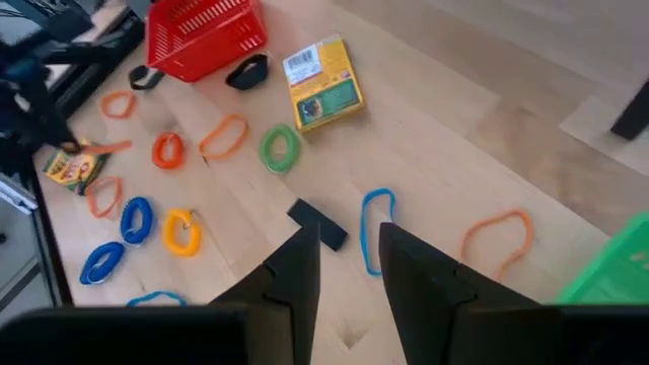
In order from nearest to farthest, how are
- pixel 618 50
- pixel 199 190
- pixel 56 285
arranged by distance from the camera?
pixel 618 50 → pixel 199 190 → pixel 56 285

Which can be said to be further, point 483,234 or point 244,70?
point 244,70

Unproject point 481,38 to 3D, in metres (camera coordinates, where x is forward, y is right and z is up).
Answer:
(0.302, 0.146, 0.133)

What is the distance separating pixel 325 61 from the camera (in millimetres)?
349

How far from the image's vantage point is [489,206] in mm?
251

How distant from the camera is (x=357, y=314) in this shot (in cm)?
26.0

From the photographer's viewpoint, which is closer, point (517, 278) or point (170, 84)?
point (517, 278)

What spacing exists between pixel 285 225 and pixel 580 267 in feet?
0.750

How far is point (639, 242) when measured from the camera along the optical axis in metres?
0.183

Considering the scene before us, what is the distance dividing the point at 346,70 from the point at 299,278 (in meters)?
0.299

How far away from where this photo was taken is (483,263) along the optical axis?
239 millimetres

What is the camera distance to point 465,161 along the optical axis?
26.9 cm

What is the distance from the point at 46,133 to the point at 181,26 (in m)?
0.245

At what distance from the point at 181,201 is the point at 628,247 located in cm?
38.7

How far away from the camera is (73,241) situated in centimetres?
42.0

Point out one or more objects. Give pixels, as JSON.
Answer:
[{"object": "black block", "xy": [316, 225]}]

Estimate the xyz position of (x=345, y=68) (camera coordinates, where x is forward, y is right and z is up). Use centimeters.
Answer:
(33.6, 2.2, 11.5)

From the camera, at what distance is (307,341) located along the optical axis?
0.075m
